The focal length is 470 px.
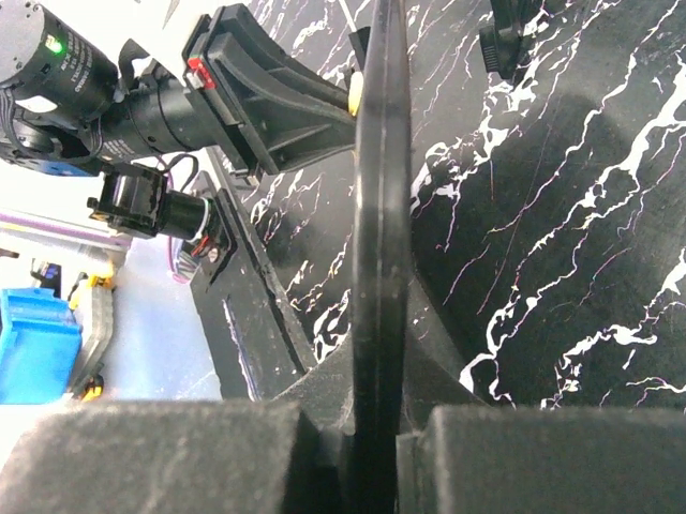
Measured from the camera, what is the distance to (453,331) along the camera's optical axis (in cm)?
31.3

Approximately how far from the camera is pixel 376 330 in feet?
0.216

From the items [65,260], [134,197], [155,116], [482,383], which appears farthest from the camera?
[65,260]

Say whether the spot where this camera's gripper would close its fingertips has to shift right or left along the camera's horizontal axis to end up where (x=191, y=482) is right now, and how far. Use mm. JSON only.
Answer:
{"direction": "left", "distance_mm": 17}

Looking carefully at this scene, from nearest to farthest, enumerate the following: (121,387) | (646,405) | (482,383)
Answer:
1. (646,405)
2. (482,383)
3. (121,387)

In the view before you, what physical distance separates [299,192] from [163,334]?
13.65 inches

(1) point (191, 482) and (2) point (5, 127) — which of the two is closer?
(1) point (191, 482)

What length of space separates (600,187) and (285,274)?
320 mm

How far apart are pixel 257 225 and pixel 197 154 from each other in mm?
262

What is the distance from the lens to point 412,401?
0.078m

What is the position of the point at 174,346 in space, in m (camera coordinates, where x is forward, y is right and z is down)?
(0.670, -0.234, 0.125)

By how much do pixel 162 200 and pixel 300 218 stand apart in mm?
217

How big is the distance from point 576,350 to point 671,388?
0.162 ft

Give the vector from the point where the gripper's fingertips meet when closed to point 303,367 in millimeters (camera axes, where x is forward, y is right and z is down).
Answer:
(287, -42, 84)

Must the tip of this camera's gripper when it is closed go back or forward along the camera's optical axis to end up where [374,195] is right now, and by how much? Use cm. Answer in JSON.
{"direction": "back", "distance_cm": 8.7}

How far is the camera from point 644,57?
25.2 cm

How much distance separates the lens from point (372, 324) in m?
0.066

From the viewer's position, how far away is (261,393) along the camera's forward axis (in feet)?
1.568

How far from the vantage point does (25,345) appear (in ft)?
2.661

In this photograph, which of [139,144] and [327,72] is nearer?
[139,144]

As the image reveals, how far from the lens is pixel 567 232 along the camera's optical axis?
0.870ft

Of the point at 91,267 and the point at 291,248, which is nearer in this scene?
the point at 291,248

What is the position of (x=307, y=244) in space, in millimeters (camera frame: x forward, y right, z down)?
(474, -35, -12)

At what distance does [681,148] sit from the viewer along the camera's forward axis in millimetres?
227

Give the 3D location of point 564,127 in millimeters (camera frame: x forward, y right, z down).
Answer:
(282, 140, -82)

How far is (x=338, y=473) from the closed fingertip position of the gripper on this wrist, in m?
0.097

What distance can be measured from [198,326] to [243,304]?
0.359ft
